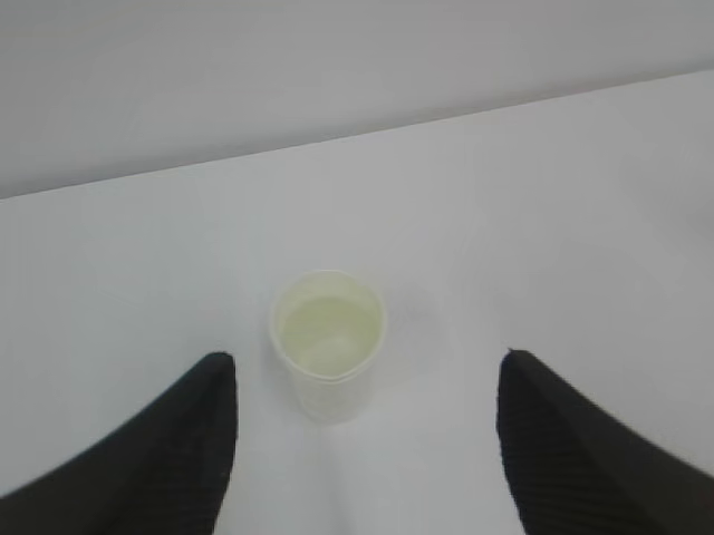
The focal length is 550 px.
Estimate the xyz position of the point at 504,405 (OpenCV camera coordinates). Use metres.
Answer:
(0.030, 0.032, 0.114)

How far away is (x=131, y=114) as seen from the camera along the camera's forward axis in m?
0.51

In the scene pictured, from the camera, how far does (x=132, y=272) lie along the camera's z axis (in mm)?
467

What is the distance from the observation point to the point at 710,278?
1.473ft

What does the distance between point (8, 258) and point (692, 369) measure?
1.821ft

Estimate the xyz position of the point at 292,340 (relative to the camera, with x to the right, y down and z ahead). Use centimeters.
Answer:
(-4.2, 5.9, 35.6)

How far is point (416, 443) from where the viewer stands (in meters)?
0.36

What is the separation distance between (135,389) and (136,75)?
268 mm

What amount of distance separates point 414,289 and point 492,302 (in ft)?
0.20

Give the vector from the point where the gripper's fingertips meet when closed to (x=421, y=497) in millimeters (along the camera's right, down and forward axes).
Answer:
(37, 122, 222)

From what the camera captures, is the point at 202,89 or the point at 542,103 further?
the point at 542,103

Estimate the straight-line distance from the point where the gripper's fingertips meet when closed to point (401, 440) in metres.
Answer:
0.26

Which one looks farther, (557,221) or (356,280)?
(557,221)

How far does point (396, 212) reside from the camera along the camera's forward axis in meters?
0.51

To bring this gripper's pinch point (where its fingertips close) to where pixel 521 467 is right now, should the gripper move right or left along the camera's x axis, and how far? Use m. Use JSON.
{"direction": "right", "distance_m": 0.029}

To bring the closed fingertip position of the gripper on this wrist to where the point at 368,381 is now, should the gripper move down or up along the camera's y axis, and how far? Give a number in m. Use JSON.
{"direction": "down", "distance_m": 0.055}

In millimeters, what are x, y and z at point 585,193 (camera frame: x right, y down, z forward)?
(214, -52, 517)

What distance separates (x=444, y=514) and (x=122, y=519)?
309 mm

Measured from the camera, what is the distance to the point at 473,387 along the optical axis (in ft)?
1.28

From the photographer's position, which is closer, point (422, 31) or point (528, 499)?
point (528, 499)

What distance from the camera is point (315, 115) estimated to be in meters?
0.57

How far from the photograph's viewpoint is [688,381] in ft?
1.28

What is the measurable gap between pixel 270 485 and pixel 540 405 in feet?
0.97

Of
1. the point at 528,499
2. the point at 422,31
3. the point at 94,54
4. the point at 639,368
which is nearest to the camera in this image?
the point at 528,499

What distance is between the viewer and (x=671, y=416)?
373 mm

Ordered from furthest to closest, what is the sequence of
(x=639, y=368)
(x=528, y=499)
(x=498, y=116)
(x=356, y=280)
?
1. (x=498, y=116)
2. (x=639, y=368)
3. (x=356, y=280)
4. (x=528, y=499)

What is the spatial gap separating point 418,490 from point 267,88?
14.81 inches
